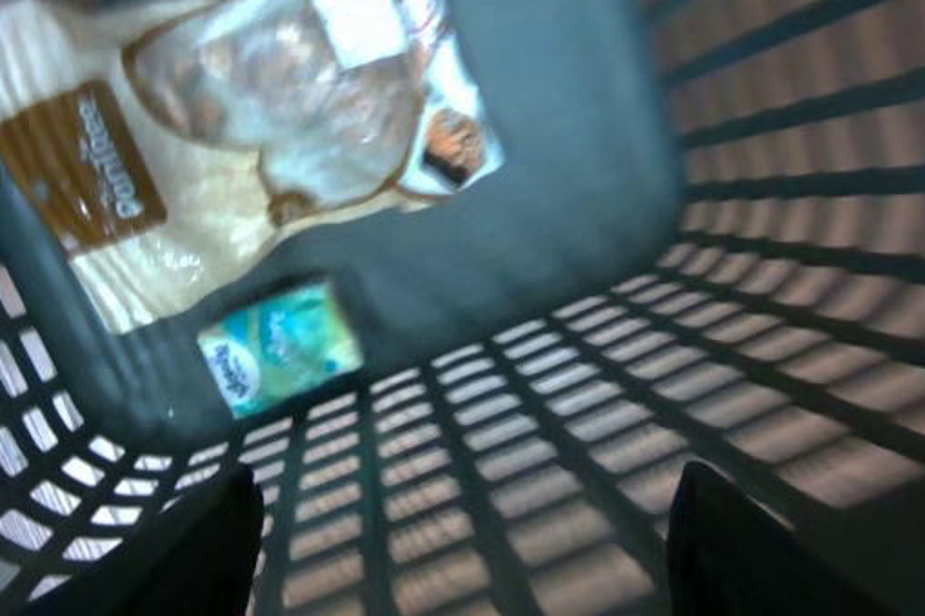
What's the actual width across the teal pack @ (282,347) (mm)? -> A gripper closing on the teal pack @ (282,347) needs an opening of about 73 mm.
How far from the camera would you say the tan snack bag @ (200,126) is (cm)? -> From the viewpoint of this photo, the tan snack bag @ (200,126) is 27.6 cm away.
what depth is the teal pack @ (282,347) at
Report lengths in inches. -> The range from the camera to the teal pack @ (282,347) is 12.1 in.
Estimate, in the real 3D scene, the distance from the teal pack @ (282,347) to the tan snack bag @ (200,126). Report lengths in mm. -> Taking depth into account, the teal pack @ (282,347) and the tan snack bag @ (200,126) are 116 mm apart.
